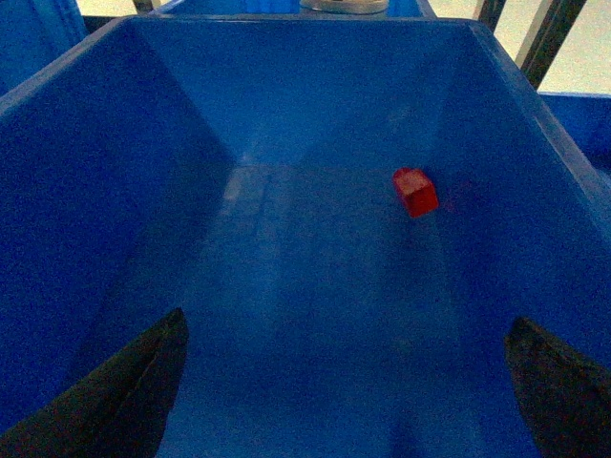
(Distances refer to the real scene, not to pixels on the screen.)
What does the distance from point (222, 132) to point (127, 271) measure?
7.70 inches

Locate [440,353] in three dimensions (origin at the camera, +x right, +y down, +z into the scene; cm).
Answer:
(10.3, 9.5, 30.5)

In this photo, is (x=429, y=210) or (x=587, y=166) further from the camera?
(x=429, y=210)

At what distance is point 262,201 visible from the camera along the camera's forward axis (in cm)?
43.2

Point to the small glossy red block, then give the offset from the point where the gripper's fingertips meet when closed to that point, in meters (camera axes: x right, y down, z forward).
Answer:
(415, 191), offset (0.100, -0.070, 0.298)

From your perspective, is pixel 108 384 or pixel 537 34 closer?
pixel 108 384

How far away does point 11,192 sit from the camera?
0.24 meters

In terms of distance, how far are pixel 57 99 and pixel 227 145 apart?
20.6 centimetres

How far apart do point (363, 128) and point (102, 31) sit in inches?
10.73

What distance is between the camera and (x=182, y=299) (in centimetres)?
34.5

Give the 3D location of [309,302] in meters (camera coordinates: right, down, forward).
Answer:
(-0.003, 0.060, 0.341)

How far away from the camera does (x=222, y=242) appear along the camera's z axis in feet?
1.28

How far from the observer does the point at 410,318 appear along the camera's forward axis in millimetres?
329

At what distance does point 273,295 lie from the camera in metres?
0.35

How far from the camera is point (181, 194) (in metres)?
0.44

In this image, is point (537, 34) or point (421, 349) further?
point (537, 34)

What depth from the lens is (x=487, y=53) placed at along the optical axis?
308 mm

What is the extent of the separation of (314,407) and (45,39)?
820 millimetres
